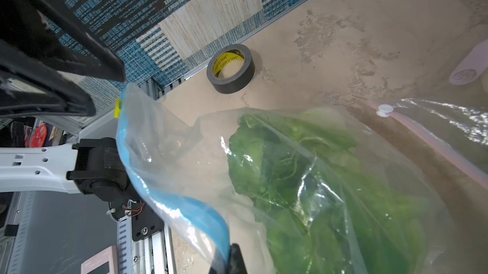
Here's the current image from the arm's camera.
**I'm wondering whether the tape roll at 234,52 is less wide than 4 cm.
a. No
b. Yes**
a

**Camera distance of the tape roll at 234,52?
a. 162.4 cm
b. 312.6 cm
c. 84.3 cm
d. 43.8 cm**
d

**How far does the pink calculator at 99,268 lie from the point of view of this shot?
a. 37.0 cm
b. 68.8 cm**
a

